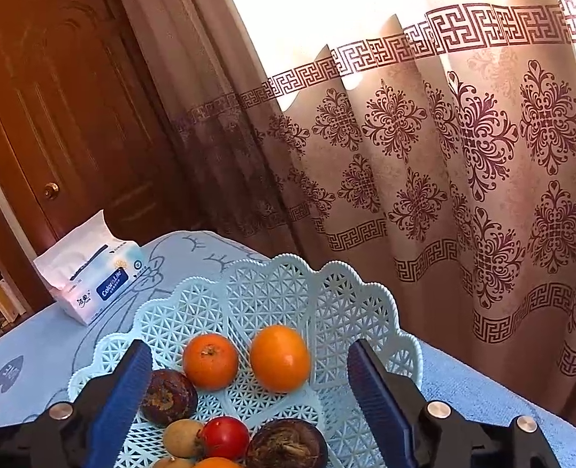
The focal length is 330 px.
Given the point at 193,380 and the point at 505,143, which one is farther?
the point at 505,143

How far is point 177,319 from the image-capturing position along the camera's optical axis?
0.239 meters

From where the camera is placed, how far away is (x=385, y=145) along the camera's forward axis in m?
0.514

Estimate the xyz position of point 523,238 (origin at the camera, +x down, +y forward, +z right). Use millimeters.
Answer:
(-2, 346, 308)

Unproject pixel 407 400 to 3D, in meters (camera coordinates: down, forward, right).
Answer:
(0.044, 0.077, 0.034)

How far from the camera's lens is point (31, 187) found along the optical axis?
1.047 m

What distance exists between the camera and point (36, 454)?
1.68 inches

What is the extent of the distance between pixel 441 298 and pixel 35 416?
722 millimetres

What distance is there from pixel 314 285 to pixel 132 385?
0.144 meters

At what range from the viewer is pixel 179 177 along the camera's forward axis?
52.51 inches

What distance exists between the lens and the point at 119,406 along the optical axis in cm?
7.4

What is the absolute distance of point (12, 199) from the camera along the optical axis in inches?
39.88

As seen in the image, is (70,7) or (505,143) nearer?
(505,143)

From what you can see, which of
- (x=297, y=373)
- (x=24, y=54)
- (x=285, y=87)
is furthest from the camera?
(x=24, y=54)

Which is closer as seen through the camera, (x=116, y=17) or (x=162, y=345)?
(x=162, y=345)

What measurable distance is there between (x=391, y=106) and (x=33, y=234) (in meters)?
1.385

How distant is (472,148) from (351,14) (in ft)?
1.021

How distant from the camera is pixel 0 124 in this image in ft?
3.003

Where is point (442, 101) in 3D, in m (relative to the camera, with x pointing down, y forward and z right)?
(-0.189, 0.403, 0.221)

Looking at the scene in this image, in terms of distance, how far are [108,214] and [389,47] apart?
121.0 cm

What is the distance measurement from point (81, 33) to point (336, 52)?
3.947 feet

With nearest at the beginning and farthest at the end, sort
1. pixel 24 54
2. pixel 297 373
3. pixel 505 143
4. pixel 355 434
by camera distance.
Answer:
pixel 355 434 < pixel 297 373 < pixel 505 143 < pixel 24 54

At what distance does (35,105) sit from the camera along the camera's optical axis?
38.54 inches
